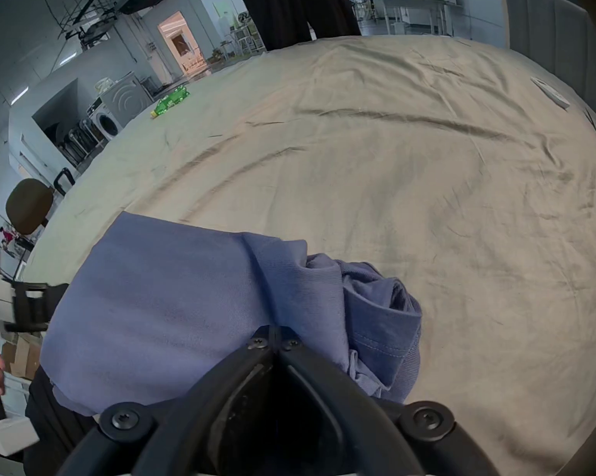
the spot at <338, 180> depth value: 7.0 in.
deeper object, the spot at <247, 113> vs the spot at <129, 115>: The spot at <129, 115>.
depth at the spot at <269, 255>: 4.8 in.
further back: the spot at <243, 363> or the spot at <170, 270>: The spot at <170, 270>.
distance camera to the spot at <187, 220>: 7.9 in.
